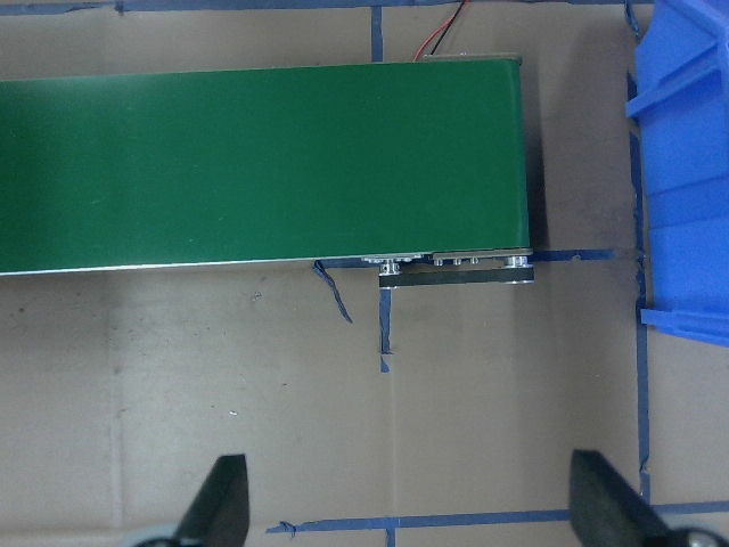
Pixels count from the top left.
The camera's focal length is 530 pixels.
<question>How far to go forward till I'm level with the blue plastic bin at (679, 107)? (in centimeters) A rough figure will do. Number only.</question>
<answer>28</answer>
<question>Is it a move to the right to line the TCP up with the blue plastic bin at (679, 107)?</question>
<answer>Yes</answer>
